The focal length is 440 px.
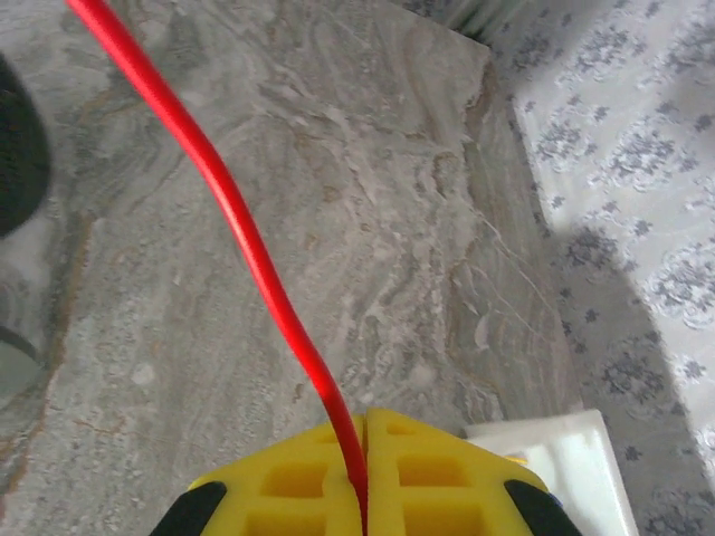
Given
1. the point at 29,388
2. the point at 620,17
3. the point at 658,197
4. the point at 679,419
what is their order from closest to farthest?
the point at 29,388, the point at 679,419, the point at 658,197, the point at 620,17

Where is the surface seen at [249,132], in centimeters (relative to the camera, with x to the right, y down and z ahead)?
(-7.4, -9.3, 29.6)

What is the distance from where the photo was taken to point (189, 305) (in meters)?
0.237

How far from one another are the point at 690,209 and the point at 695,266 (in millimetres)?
44

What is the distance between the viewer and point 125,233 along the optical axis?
234 millimetres

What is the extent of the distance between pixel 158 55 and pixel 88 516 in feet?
0.868

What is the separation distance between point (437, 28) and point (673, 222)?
0.982 ft

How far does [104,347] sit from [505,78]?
488 mm

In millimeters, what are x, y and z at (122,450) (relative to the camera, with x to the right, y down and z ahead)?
(-109, 84, 200)

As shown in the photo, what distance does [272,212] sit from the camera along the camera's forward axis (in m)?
0.283

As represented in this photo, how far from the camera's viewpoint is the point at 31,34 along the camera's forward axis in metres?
0.246

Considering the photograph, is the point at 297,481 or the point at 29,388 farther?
the point at 29,388

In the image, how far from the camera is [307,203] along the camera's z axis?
0.299 meters

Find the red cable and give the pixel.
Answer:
(240,223)

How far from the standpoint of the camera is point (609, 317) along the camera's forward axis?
0.379m

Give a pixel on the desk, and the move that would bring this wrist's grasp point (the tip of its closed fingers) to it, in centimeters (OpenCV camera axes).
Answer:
[425,223], offset (5.2, -7.1, 25.5)

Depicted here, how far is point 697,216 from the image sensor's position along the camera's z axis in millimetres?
326

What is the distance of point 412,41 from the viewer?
0.429 meters

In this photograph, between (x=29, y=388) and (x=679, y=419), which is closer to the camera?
(x=29, y=388)
